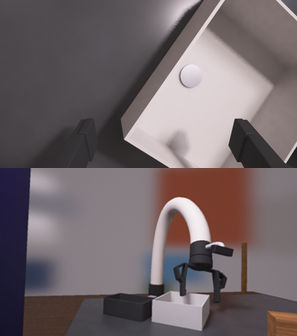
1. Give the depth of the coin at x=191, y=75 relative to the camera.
184mm
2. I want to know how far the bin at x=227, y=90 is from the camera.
195mm
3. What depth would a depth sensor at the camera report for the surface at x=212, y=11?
130mm
